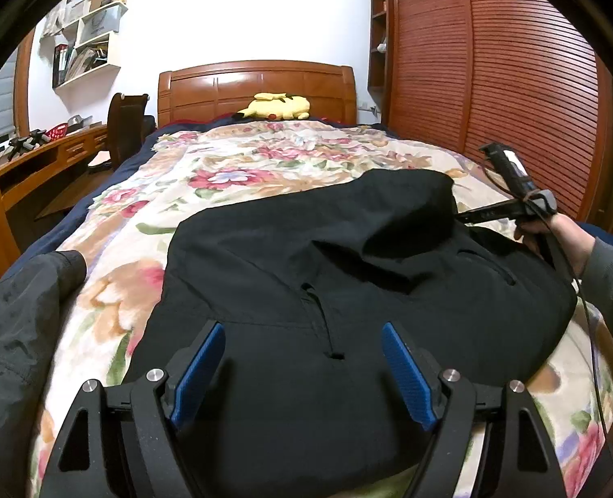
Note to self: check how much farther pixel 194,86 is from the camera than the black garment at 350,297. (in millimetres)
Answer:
1079 millimeters.
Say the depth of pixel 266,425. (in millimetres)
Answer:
It's about 99 millimeters away.
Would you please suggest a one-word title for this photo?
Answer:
Bedroom
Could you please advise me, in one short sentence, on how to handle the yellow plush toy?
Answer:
Please grip it gently around its soft body so that it isn't squashed or torn.
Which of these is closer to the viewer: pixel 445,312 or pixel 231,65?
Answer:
Pixel 445,312 is nearer the lens.
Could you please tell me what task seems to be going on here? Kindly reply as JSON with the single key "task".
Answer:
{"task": "handling a dark garment on a bed with grippers"}
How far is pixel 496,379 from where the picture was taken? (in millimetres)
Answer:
Its depth is about 113 millimeters.
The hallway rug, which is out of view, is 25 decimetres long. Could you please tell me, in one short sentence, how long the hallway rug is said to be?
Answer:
The hallway rug is said to be 25 decimetres long.
